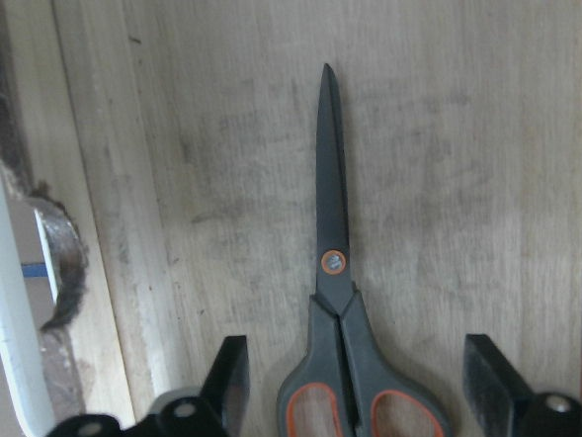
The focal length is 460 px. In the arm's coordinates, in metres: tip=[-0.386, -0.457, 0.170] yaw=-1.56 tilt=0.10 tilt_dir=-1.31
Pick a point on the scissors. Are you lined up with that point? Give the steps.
Scissors: pixel (343, 363)
Going straight down, the gripper lands at: (344, 310)
Offset right in the picture ≈ 0.000 m
Offset up in the picture ≈ -0.026 m
Picture right, in the arm's axes = (cos(yaw), sin(yaw)) = (cos(-1.56), sin(-1.56)) = (0.011, -1.000)
Picture up, in the arm's axes = (-sin(yaw), cos(yaw)) = (1.000, 0.011)
Move = offset right × picture right + offset up × picture up = 0.000 × (0.011, -1.000) + (-0.026) × (1.000, 0.011) = (-0.026, 0.000) m
New position = tip + move = (-0.386, -0.457) + (-0.026, 0.000) = (-0.412, -0.457) m
Distance to move = √((-0.026)² + 0.000²) = 0.026 m
Lined up (within 0.02 m)? 0.026 ≥ 0.02, so no
